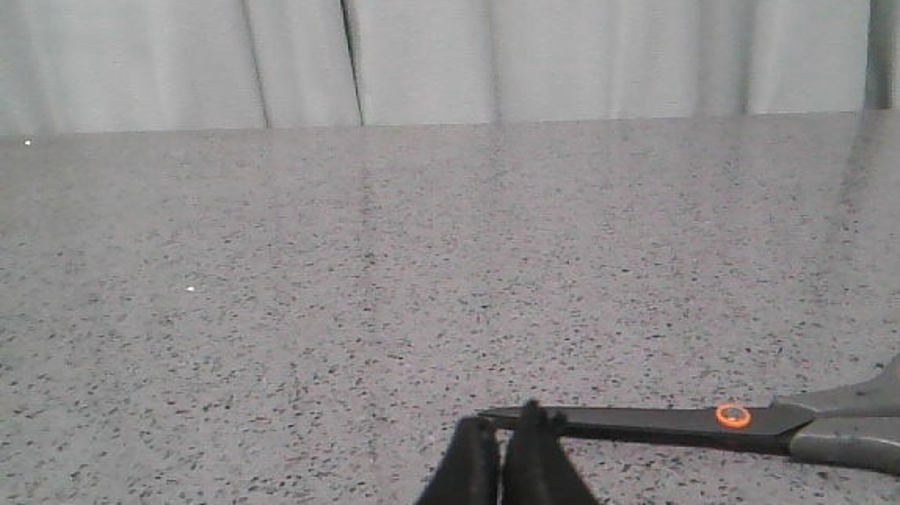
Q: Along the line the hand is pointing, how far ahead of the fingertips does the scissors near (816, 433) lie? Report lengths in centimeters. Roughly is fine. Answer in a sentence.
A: Along the tool axis, the scissors near (816, 433) sits beyond the tool tip by 11cm.
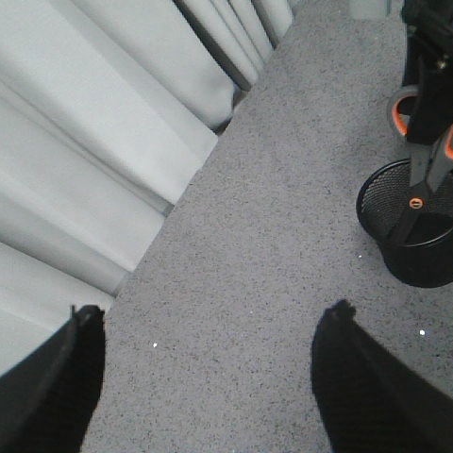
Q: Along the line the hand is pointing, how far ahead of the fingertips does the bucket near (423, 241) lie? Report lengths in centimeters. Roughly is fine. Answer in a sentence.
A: Along the tool axis, the bucket near (423, 241) sits beyond the tool tip by 24cm.
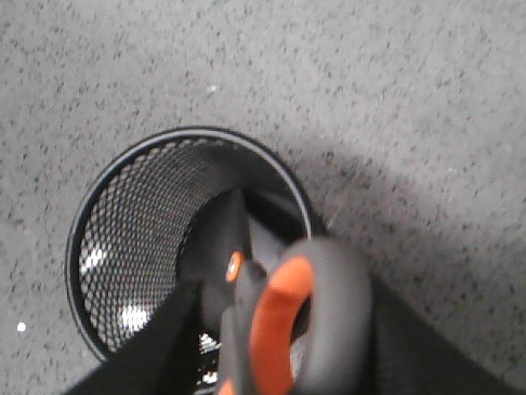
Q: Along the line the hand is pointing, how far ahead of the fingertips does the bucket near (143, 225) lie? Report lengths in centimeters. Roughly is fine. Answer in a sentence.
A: Along the tool axis, the bucket near (143, 225) sits beyond the tool tip by 10cm.
